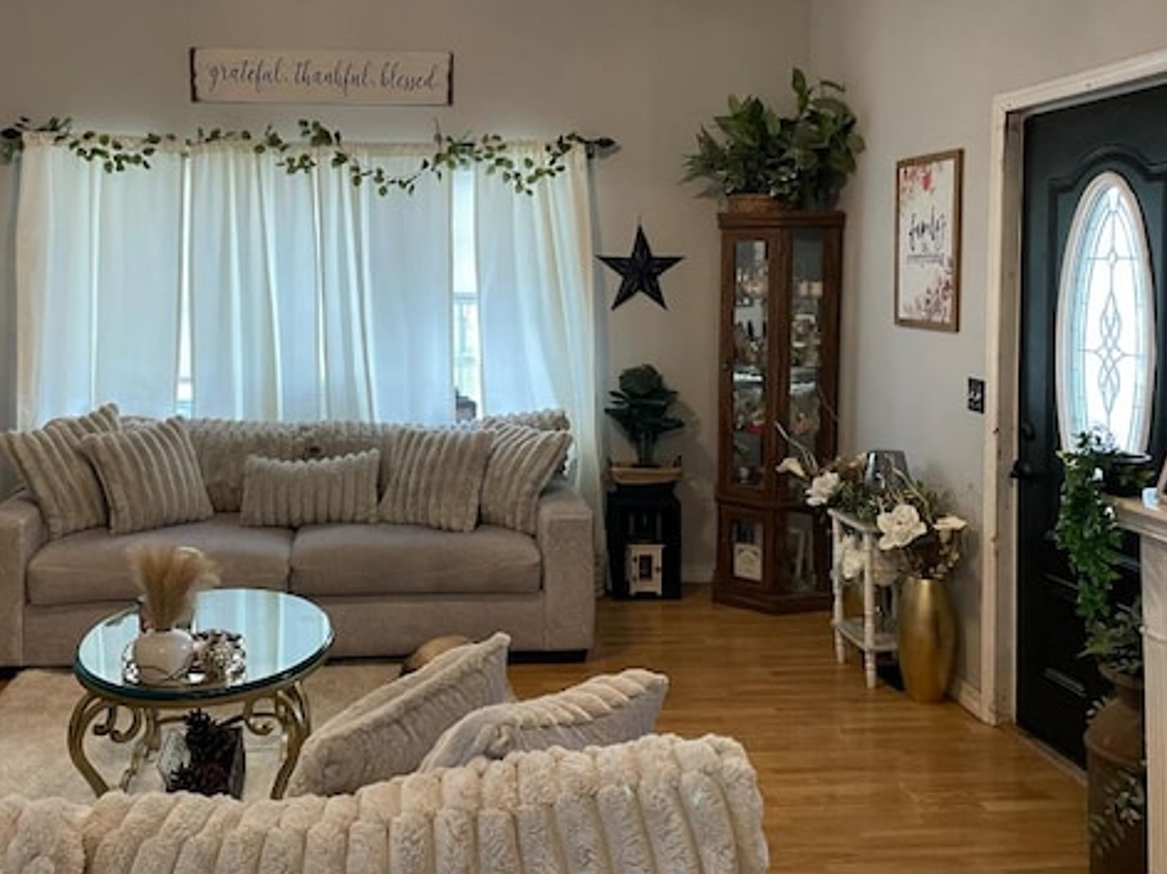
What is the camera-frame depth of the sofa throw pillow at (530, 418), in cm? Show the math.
Edges: (478, 420), (569, 420)
True size across the line of sight ≈ 39.6 cm
Apparent size = 569 - 478 = 91 px
Focal length ≈ 1120 px
Distance = focal length × true size / apparent size = 1120 × 39.6 / 91 = 487.4 cm
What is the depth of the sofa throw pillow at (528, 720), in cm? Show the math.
Edges: (434, 744), (666, 700)
True size across the line of sight ≈ 33.0 cm
Apparent size = √((666 - 434)² + (744 - 700)²) = 236 px
Distance = focal length × true size / apparent size = 1120 × 33.0 / 236 = 156.6 cm
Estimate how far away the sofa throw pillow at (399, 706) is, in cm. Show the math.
Edges: (287, 790), (507, 671)
True size across the line of sight ≈ 36.8 cm
Apparent size = √((507 - 287)² + (790 - 671)²) = 250 px
Distance = focal length × true size / apparent size = 1120 × 36.8 / 250 = 164.9 cm
